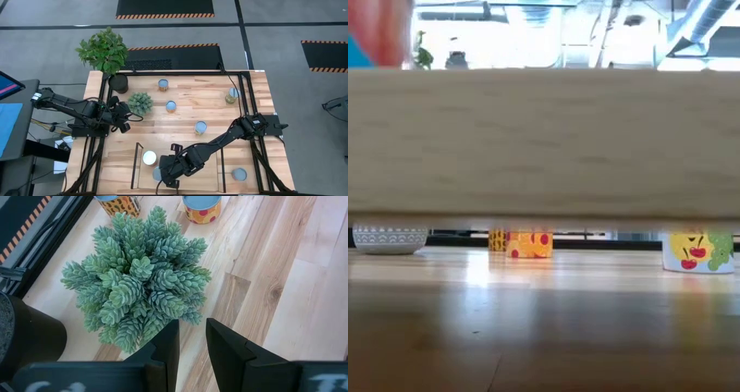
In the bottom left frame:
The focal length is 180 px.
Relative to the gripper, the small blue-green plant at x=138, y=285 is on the left.
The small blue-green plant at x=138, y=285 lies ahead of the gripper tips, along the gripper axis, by 4.5 cm.
